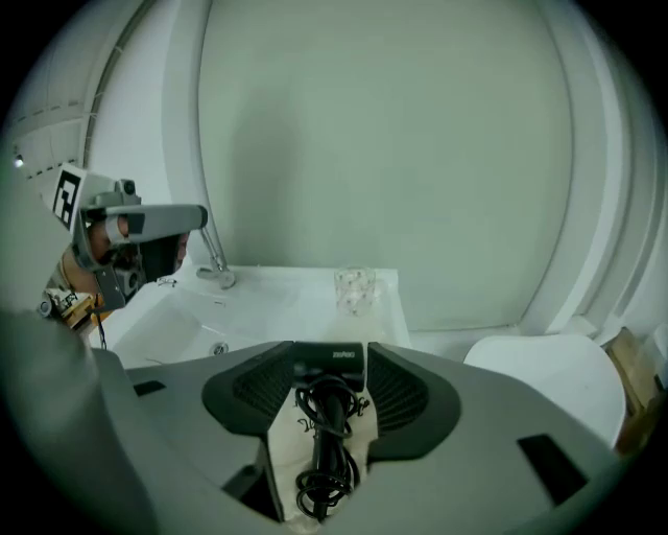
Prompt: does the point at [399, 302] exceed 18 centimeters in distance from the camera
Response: yes

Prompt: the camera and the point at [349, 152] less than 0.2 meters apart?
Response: no

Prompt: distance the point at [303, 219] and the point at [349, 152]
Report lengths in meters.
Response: 0.259 meters

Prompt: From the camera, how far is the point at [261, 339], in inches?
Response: 17.0 inches

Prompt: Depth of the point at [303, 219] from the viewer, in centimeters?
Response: 52.3 centimeters

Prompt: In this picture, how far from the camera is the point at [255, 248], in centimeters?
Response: 61.4 centimeters

